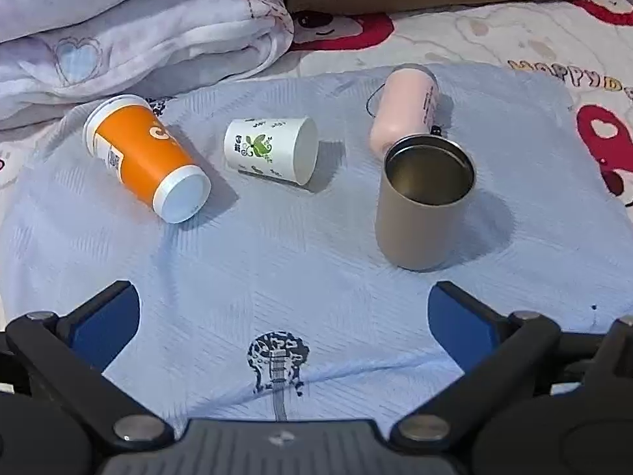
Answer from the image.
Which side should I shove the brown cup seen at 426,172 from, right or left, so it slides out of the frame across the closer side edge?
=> Left.
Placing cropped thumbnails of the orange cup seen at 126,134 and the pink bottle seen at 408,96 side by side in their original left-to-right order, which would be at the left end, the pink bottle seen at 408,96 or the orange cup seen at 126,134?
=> The orange cup.
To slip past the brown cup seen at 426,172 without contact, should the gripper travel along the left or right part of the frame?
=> Left.
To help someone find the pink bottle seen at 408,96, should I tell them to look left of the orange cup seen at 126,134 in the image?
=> No.
